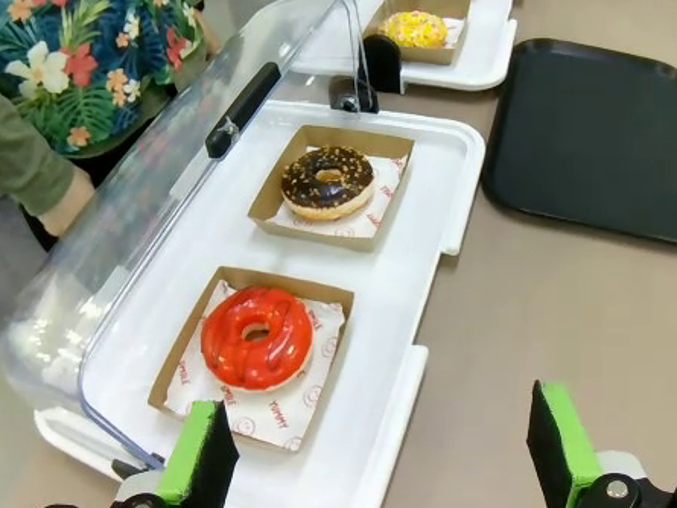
[INFO] estimated 3D distance, the surface at 93,256 to the surface at 343,180: 29 cm
[INFO] more distant: the surface at 260,286 or the surface at 93,256: the surface at 260,286
[INFO] farther from viewpoint the surface at 245,393 vs the surface at 496,146: the surface at 496,146
[INFO] Distance (the surface at 289,57, the surface at 260,286): 20 cm
[INFO] proximity winner the surface at 289,57 vs the surface at 343,180: the surface at 289,57
[INFO] the surface at 569,61 z distance from camera: 69 cm
[INFO] d(the surface at 245,393, the surface at 569,61): 60 cm
